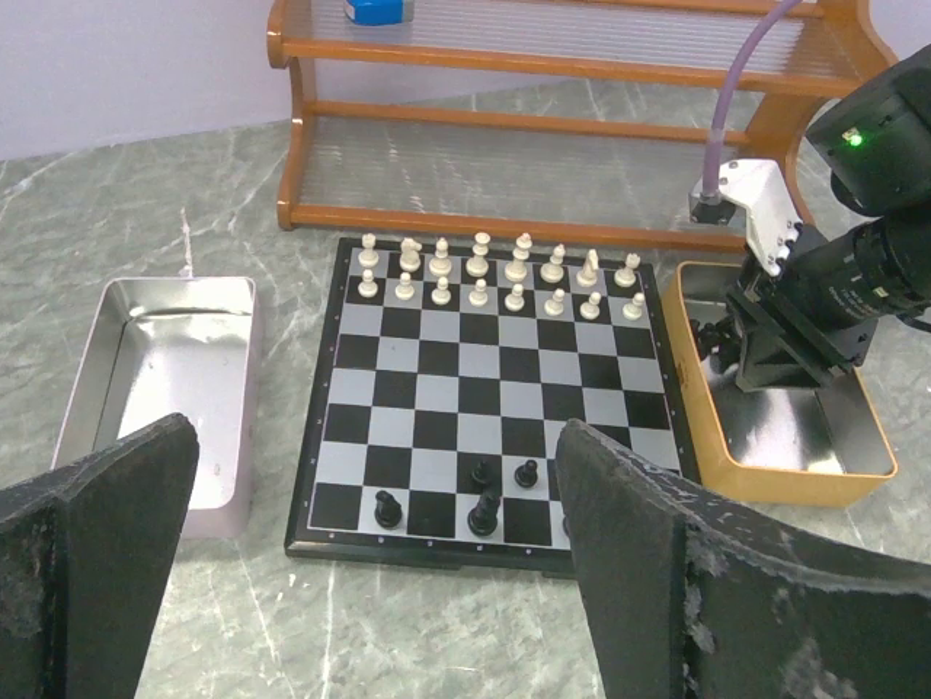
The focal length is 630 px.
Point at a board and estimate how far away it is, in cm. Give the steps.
Pixel: (450, 386)
Opposite edges: (311, 396), (685, 425)
Apparent span = sqrt((685 - 311)^2 + (425 - 396)^2) = 375 px
Real span: about 27.8 cm
Distance from the camera = focal length * real span / apparent span = 630 * 27.8 / 375 = 46.7 cm
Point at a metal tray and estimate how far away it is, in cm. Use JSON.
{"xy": [172, 348], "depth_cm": 50.6}
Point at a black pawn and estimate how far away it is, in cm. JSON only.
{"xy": [386, 503], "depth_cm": 39.7}
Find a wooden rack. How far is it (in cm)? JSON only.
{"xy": [621, 40], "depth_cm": 53.0}
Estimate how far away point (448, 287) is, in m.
0.535
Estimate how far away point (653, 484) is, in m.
0.099
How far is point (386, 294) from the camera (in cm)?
52.8
